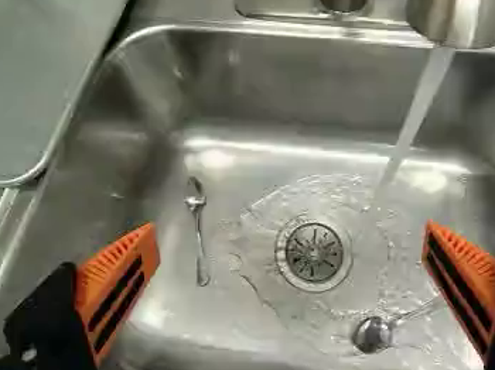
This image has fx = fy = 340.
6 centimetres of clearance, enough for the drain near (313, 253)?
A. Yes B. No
B
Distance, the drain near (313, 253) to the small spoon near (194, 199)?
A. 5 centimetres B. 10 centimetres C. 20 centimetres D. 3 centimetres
C
